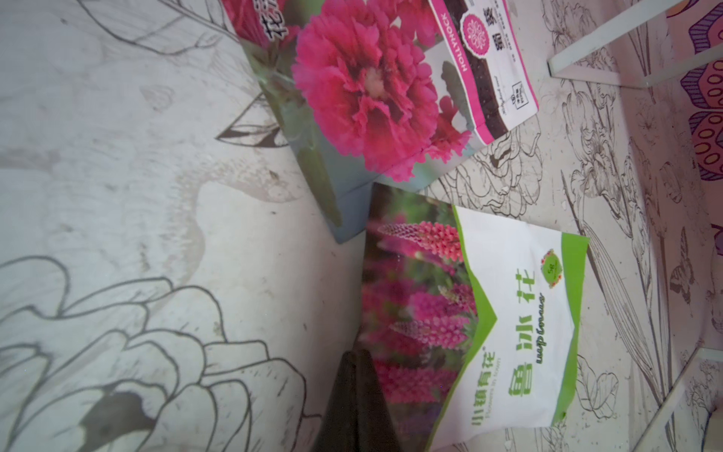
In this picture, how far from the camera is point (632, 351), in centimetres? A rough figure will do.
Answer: 21 cm
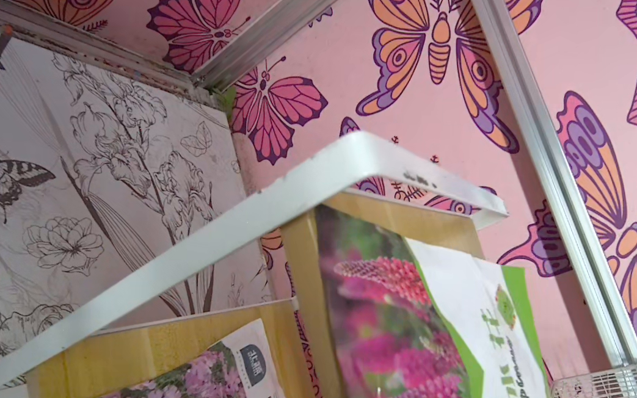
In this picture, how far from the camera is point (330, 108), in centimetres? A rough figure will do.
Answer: 60 cm
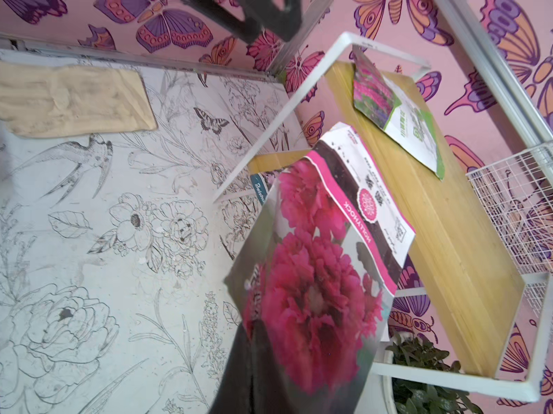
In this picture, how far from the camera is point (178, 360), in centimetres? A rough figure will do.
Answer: 36 cm
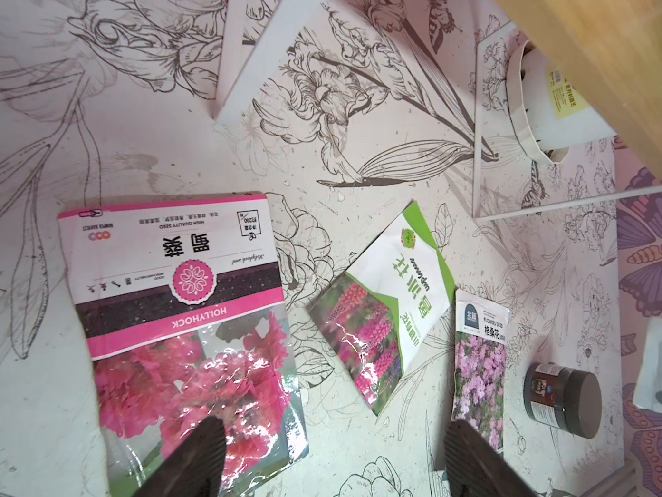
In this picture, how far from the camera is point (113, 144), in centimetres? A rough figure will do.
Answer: 18 cm
